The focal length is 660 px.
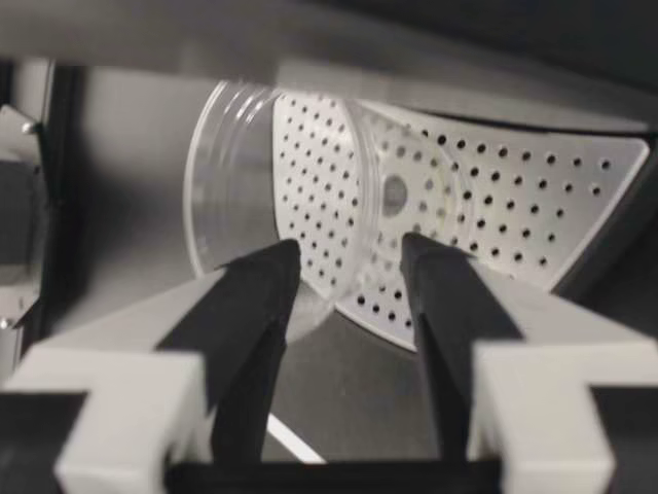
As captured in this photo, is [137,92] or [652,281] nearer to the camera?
[652,281]

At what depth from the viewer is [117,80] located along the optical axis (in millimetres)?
505

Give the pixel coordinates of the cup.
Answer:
[258,185]

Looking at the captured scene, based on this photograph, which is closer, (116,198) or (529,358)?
(529,358)

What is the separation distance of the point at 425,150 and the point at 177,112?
0.241m

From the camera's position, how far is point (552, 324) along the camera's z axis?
0.070 meters

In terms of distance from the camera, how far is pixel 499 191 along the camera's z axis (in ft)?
0.749

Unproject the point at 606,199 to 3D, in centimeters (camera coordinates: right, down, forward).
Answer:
(8.6, -1.8, 20.1)

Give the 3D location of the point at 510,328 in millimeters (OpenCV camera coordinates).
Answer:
(20, 8, 69)

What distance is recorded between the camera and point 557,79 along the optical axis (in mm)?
110

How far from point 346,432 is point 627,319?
0.492 feet

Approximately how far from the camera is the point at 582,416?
55mm

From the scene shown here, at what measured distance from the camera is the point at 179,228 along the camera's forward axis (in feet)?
1.439

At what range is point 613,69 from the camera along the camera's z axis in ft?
0.384

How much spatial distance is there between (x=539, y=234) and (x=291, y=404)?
0.184m

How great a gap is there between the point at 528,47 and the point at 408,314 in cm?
17.0

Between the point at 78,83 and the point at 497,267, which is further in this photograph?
the point at 78,83

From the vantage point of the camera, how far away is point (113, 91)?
0.511 metres
